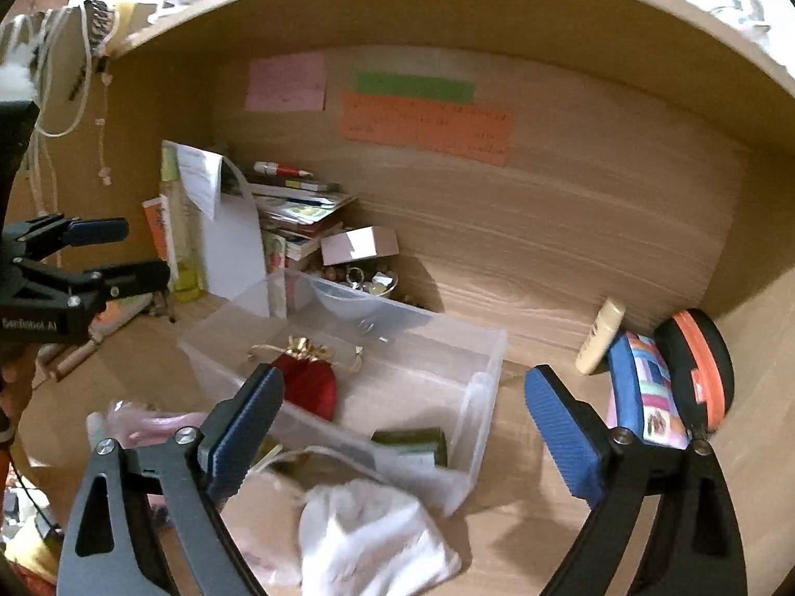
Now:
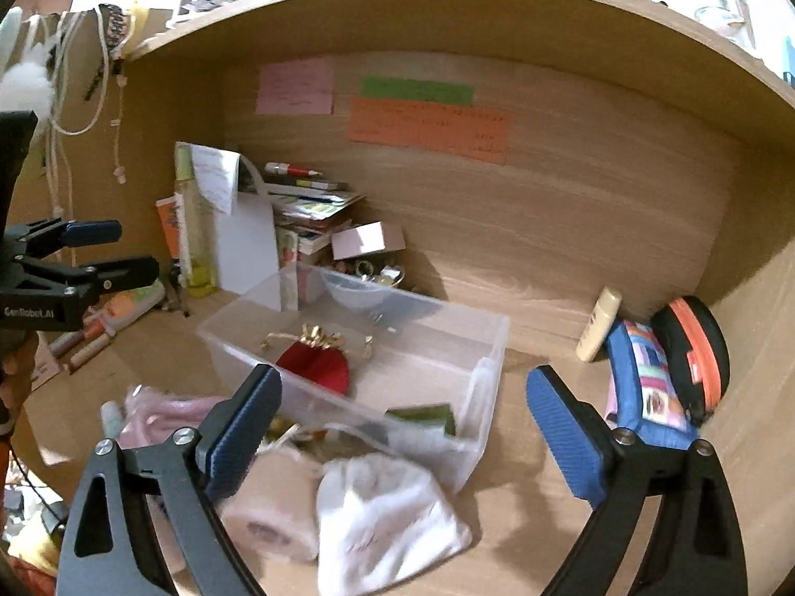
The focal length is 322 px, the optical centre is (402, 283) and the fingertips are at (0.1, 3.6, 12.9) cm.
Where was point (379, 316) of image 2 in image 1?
[370, 325]
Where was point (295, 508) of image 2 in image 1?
[276, 537]
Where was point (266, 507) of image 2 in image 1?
[246, 535]
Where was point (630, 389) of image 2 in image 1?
[631, 407]
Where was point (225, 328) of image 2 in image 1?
[214, 334]
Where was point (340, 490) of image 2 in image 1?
[322, 520]
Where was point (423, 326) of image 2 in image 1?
[416, 335]
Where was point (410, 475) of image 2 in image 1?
[397, 502]
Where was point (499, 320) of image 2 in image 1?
[497, 333]
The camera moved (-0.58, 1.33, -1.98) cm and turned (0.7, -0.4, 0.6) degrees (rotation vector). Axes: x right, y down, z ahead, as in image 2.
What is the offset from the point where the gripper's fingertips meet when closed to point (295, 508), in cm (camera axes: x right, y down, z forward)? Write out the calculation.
Match in image 1: (276, 537)
Lens distortion: too large to triangulate
Depth ≈ 14.8 cm
Right of the camera ≈ -6.3 cm
Down from the camera ≈ 13.4 cm
Offset = (right, down, depth) − fingertips = (-6.3, 13.4, 14.8) − (0.1, 3.6, 12.9) = (-6.4, 9.8, 1.9) cm
Between the fingers? no
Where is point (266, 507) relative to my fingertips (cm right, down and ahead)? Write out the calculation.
Match in image 1: (246, 535)
Lens distortion: too large to triangulate
Depth ≈ 13.9 cm
Right of the camera ≈ -7.8 cm
Down from the camera ≈ 12.9 cm
Offset = (right, down, depth) − fingertips = (-7.8, 12.9, 13.9) − (0.1, 3.6, 12.9) = (-7.9, 9.3, 1.0) cm
Between the fingers? no
